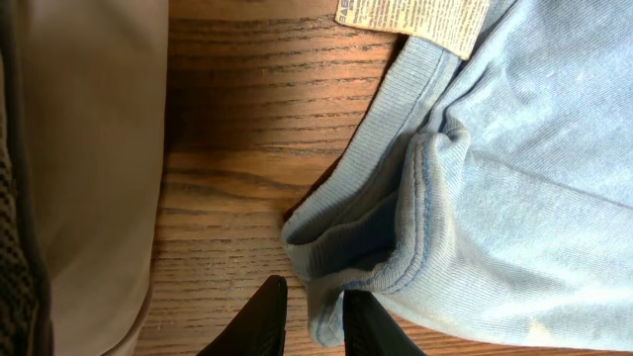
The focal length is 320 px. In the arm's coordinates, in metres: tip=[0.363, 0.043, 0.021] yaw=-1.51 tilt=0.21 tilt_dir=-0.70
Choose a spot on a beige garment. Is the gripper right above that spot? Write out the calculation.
Beige garment: pixel (93, 41)
Going straight down, the gripper lands at: (305, 250)
Error right in the picture ≈ -0.052 m
Error up in the picture ≈ 0.069 m
Picture right, in the arm's axes = (cos(yaw), sin(yaw)) = (cos(-1.51), sin(-1.51)) = (0.061, -0.998)
Picture up, in the arm's axes = (-sin(yaw), cos(yaw)) = (0.998, 0.061)
Move = error right × picture right + error up × picture up = -0.052 × (0.061, -0.998) + 0.069 × (0.998, 0.061) = (0.066, 0.056) m
Goal = tip + move = (0.363, 0.043) + (0.066, 0.056) = (0.429, 0.099) m
Distance to move = √(0.066² + 0.056²) = 0.087 m
Lined up (within 0.02 m)? 0.087 ≥ 0.02, so no
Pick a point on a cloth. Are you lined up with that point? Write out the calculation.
Cloth: pixel (465, 219)
Going straight down, the gripper lands at: (305, 250)
Error right in the picture ≈ 0.062 m
Error up in the picture ≈ 0.009 m
Picture right, in the arm's axes = (cos(yaw), sin(yaw)) = (cos(-1.51), sin(-1.51)) = (0.061, -0.998)
Picture up, in the arm's axes = (-sin(yaw), cos(yaw)) = (0.998, 0.061)
Move = error right × picture right + error up × picture up = 0.062 × (0.061, -0.998) + 0.009 × (0.998, 0.061) = (0.013, -0.061) m
Goal = tip + move = (0.363, 0.043) + (0.013, -0.061) = (0.376, -0.018) m
Distance to move = √(0.013² + (-0.061)²) = 0.062 m
Lined up (within 0.02 m)? 0.062 ≥ 0.02, so no
